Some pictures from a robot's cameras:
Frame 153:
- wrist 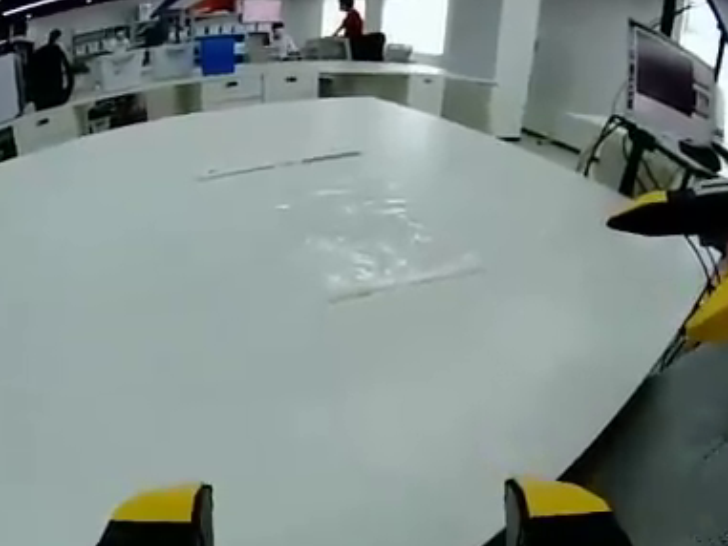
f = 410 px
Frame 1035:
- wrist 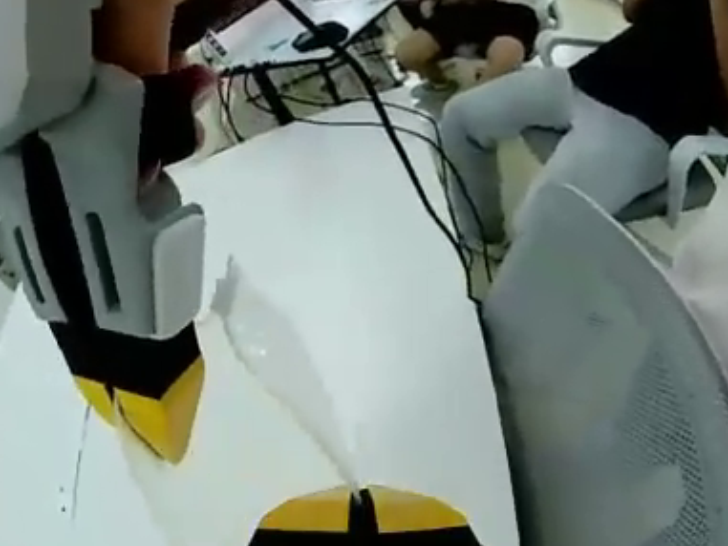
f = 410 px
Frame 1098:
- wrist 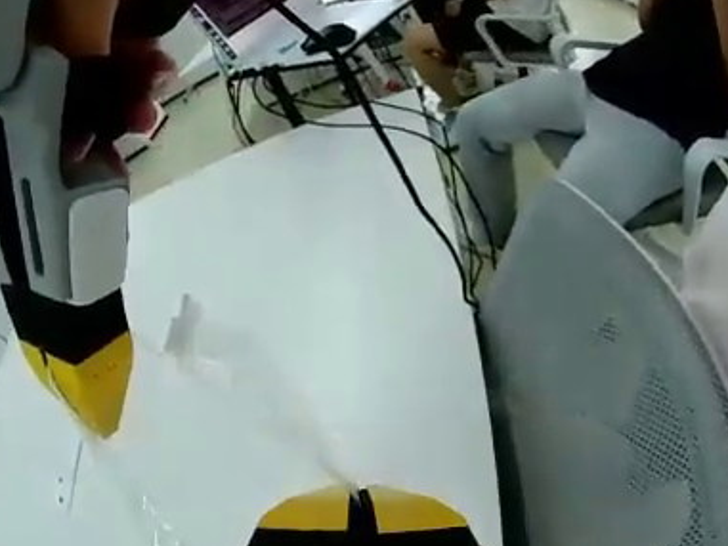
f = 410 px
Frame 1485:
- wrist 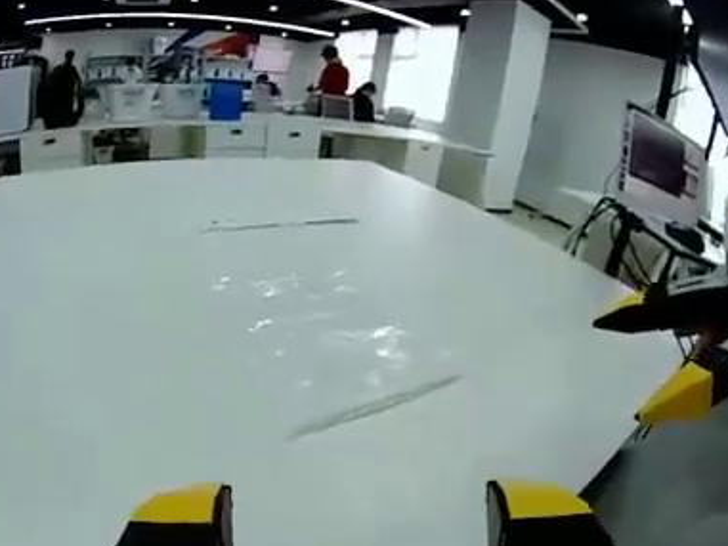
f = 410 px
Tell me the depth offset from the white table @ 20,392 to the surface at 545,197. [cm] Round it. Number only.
440
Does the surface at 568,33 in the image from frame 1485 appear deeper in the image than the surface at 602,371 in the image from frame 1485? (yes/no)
Yes.
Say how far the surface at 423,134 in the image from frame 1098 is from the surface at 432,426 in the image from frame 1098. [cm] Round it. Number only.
44
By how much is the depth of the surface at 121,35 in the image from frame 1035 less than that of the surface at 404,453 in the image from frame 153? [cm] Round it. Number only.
15
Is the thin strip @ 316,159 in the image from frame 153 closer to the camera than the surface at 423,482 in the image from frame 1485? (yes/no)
No.
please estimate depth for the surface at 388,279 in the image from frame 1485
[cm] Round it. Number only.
53
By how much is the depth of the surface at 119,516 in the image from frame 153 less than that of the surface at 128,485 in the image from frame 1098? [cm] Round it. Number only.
31
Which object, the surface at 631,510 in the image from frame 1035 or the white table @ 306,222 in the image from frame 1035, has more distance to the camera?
white table @ 306,222 in the image from frame 1035
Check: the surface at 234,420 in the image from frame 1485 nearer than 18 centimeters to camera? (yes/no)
No.
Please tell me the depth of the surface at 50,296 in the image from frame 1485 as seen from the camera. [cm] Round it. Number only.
34
